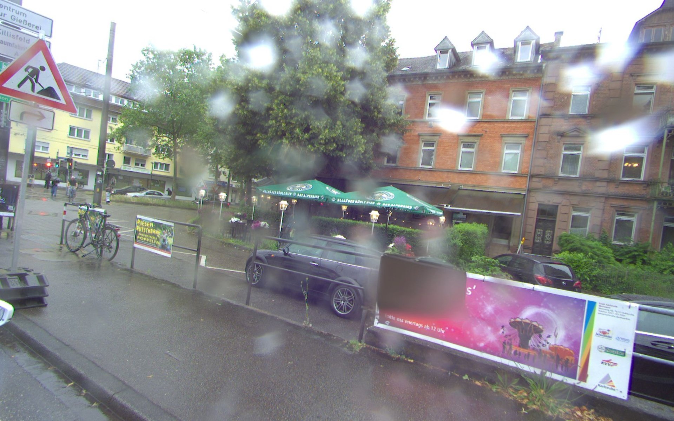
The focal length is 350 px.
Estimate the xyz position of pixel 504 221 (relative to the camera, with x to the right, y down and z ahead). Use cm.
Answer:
(1129, 7, 2356)

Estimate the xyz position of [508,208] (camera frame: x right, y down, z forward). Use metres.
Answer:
(9.97, -0.64, 20.36)

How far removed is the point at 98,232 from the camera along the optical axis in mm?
7329

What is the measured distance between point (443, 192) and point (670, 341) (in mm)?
20416

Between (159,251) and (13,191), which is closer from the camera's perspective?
(159,251)

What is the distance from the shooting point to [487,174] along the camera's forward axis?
76.8 ft

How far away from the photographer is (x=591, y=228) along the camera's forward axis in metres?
20.5

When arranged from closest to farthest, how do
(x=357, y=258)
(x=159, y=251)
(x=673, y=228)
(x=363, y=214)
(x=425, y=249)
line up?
(x=159, y=251)
(x=357, y=258)
(x=425, y=249)
(x=673, y=228)
(x=363, y=214)

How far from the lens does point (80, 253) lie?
7.80m

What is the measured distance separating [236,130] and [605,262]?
19727 millimetres

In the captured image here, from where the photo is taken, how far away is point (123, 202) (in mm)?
32705

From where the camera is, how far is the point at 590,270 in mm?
14737

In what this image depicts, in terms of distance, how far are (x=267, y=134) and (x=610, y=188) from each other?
2015cm

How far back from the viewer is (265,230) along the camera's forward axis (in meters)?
15.1

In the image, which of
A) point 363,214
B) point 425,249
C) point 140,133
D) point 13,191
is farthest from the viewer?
point 140,133

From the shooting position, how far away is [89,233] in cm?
774

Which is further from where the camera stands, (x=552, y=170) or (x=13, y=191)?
(x=552, y=170)

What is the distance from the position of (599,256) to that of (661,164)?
28.1 feet

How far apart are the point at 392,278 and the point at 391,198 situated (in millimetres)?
7068

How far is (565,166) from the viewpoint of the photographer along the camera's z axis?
21.8 meters

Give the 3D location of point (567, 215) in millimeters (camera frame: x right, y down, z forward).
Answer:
(13916, -234, 21049)

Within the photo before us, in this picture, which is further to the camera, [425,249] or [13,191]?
[425,249]

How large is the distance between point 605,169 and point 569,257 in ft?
28.0
